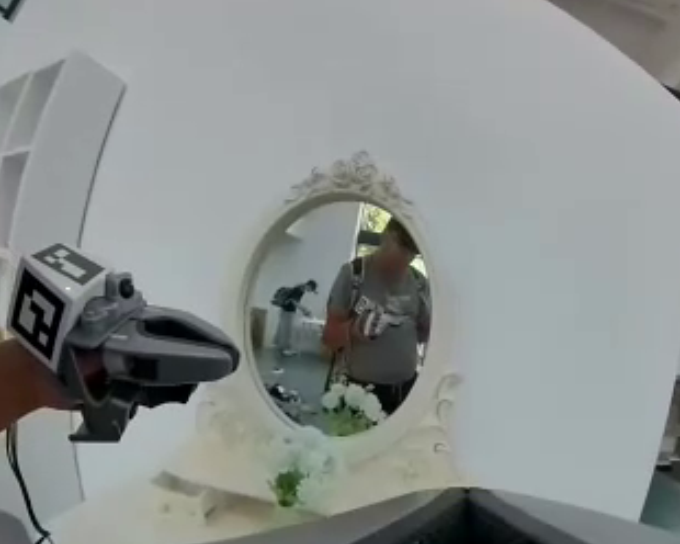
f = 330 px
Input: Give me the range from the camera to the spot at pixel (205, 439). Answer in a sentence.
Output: Relative to the camera, the spot at pixel (205, 439) sits at a depth of 84.3 centimeters.
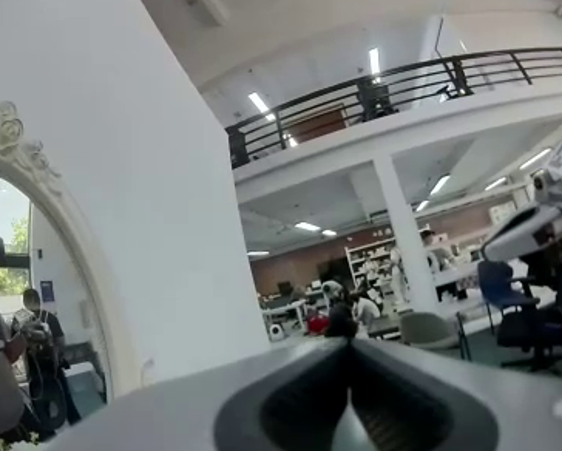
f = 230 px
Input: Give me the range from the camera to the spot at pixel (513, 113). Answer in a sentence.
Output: Relative to the camera, the spot at pixel (513, 113) sits at a depth of 202.2 centimeters.
